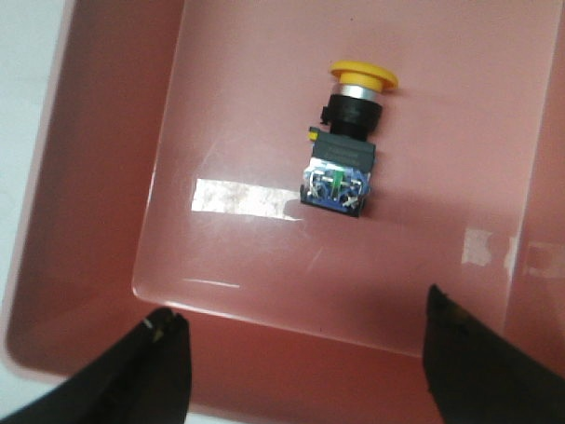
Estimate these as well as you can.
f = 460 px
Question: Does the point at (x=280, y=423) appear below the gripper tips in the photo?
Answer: Yes

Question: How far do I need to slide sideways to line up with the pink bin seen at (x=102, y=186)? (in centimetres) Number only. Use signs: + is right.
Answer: -10.0

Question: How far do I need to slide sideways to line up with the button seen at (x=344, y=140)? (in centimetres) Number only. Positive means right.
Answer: 2.2

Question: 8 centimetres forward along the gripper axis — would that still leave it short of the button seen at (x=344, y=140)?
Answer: Yes

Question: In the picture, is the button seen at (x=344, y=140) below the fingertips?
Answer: No

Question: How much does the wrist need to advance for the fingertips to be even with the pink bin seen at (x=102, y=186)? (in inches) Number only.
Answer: 4.8

